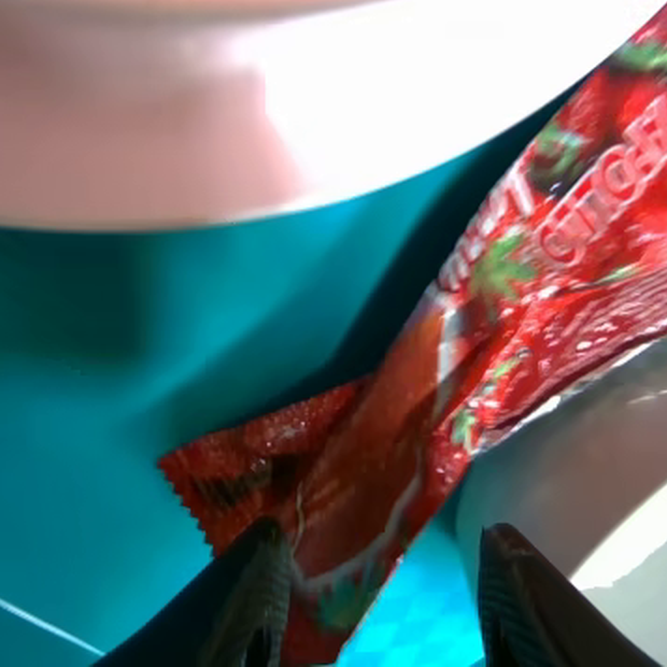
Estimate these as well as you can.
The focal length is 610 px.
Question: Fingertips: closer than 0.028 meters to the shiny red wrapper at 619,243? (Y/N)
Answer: N

